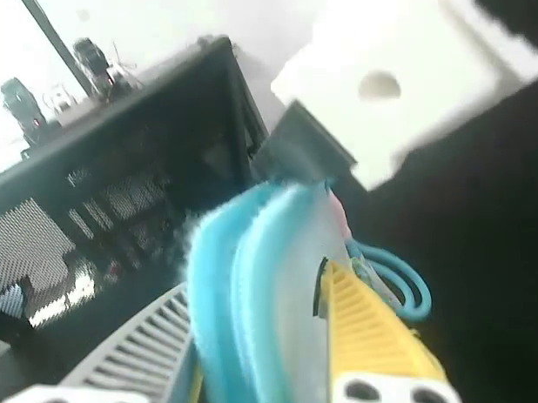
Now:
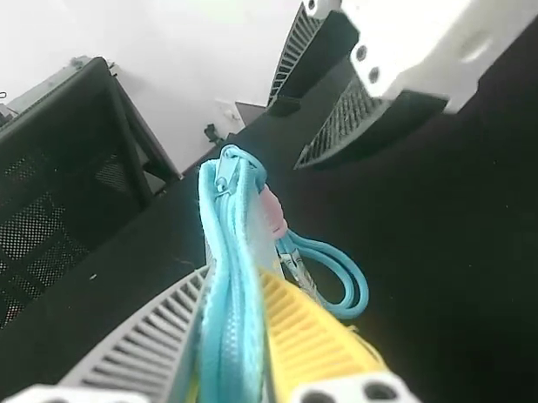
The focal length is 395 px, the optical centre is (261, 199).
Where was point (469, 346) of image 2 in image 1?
out of view
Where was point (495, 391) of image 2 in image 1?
out of view
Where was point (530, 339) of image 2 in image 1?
out of view
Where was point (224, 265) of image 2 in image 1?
moved
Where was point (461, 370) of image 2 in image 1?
out of view
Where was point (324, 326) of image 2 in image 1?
on the gripper
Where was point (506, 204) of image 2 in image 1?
out of view
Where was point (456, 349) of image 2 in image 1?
out of view
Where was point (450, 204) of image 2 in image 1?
out of view
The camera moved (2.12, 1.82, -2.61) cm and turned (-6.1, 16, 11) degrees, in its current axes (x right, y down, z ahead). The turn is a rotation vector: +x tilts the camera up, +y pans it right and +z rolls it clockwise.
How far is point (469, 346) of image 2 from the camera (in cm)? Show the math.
Same point in image 1: out of view, so can't triangulate
Depth ≈ 26.3 cm
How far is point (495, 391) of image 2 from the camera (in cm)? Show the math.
Same point in image 1: out of view, so can't triangulate
Depth ≈ 24.2 cm
